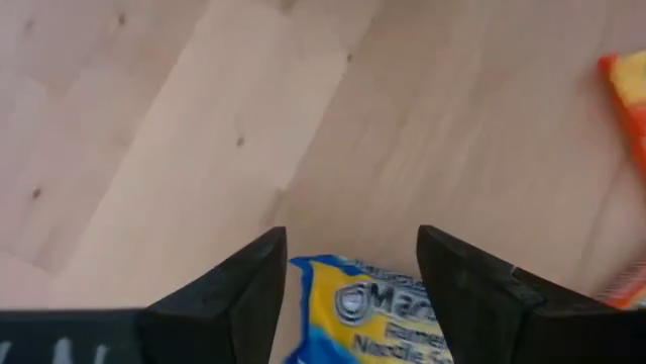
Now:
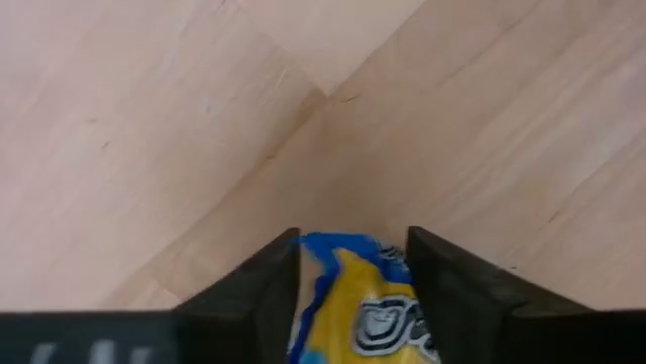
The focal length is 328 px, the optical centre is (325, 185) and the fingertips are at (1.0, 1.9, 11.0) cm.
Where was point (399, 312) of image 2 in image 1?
[362, 293]
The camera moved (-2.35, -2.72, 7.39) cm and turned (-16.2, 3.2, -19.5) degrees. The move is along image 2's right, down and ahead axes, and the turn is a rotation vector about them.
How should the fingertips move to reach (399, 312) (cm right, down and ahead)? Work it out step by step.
Match in image 1: (362, 293)
Lens distortion: small
Corrected for the turn = (362, 293) rotated by (16.2, -3.2, 19.5) degrees = (321, 201)
Shift in y = 201 − 312 = -111 px
Pixels from centre = 201 − 185 = 16 px
Depth = (focal length × move down − pixels from centre × move ahead) ÷ shift = (328 × (-2.72) − 16 × 7.39) ÷ (-111) = (-892.16 − 118.24) ÷ (-111) = -1010.4 ÷ (-111) = 9.1 cm
Right of the camera = (x − centre x) × depth ÷ focal length = (399 − 325) × 9.1 ÷ 328 = 2.1 cm
Down from the camera = (y − centre y) × depth ÷ focal length = (312 − 185) × 9.1 ÷ 328 = 3.5 cm
From the fingertips = (right, down, depth) − fingertips = (2.1, 3.5, 9.1) − (1.0, 1.9, 11.0) = (1.1, 1.6, -1.9) cm
Between the fingers? yes
